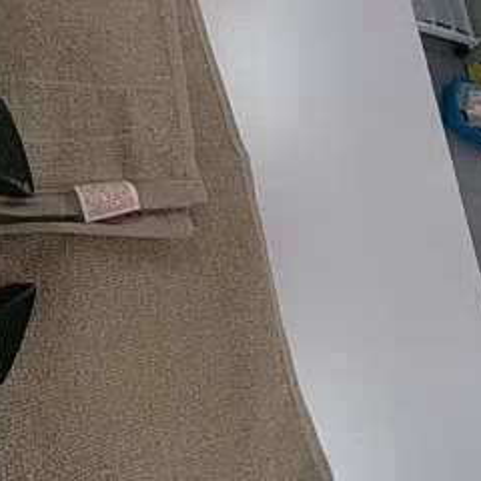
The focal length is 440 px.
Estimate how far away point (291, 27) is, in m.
0.326
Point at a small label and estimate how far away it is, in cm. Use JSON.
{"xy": [109, 199], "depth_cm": 22.2}
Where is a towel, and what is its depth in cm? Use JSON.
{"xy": [79, 61], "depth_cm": 23.6}
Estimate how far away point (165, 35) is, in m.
0.266
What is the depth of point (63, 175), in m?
0.219
